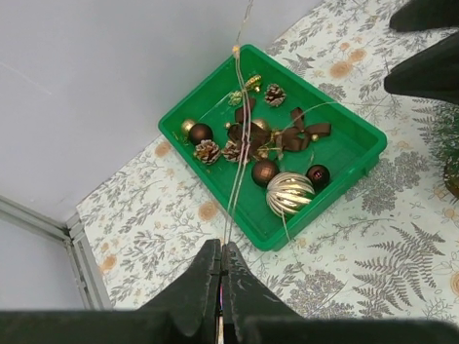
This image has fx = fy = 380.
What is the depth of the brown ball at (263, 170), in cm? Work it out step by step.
Real size: about 4.7 cm
Edges: (254, 182), (273, 160)
Size in pixels = sqrt((273 - 254)^2 + (182 - 160)^2) = 29 px
Distance = focal length * real size / size in pixels = 380 * 4.7 / 29 = 61.6 cm
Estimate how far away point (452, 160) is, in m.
0.455
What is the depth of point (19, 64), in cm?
59.6
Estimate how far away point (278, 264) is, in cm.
59.0
